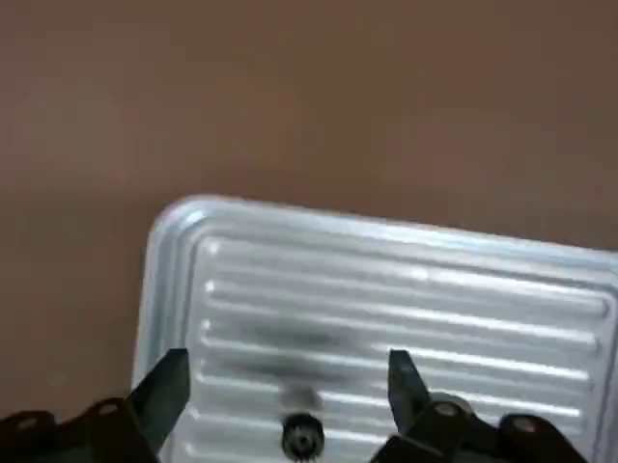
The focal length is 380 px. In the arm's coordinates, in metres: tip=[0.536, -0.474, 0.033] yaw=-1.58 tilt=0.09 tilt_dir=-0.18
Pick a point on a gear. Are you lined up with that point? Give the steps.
Gear: pixel (303, 431)
Going straight down, the gripper lands at: (294, 331)
Offset right in the picture ~ 0.004 m
Offset up in the picture ~ -0.047 m
Picture right, in the arm's axes = (cos(yaw), sin(yaw)) = (cos(-1.58), sin(-1.58)) = (-0.009, -1.000)
Picture up, in the arm's axes = (-sin(yaw), cos(yaw)) = (1.000, -0.009)
Move = offset right * picture right + offset up * picture up = 0.004 * (-0.009, -1.000) + (-0.047) * (1.000, -0.009) = (-0.047, -0.004) m
Goal = tip + move = (0.536, -0.474) + (-0.047, -0.004) = (0.489, -0.478) m
Distance to move = sqrt((-0.047)**2 + (-0.004)**2) = 0.047 m
Lined up (within 0.02 m)? 0.047 >= 0.02, so no
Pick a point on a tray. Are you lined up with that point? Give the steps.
Tray: pixel (288, 303)
Going straight down, the gripper lands at: (294, 331)
Offset right in the picture ~ -0.003 m
Offset up in the picture ~ 0.015 m
Picture right, in the arm's axes = (cos(yaw), sin(yaw)) = (cos(-1.58), sin(-1.58)) = (-0.009, -1.000)
Picture up, in the arm's axes = (-sin(yaw), cos(yaw)) = (1.000, -0.009)
Move = offset right * picture right + offset up * picture up = -0.003 * (-0.009, -1.000) + 0.015 * (1.000, -0.009) = (0.015, 0.003) m
Goal = tip + move = (0.536, -0.474) + (0.015, 0.003) = (0.551, -0.471) m
Distance to move = sqrt(0.015**2 + 0.003**2) = 0.015 m
Lined up (within 0.02 m)? 0.015 < 0.02, so yes
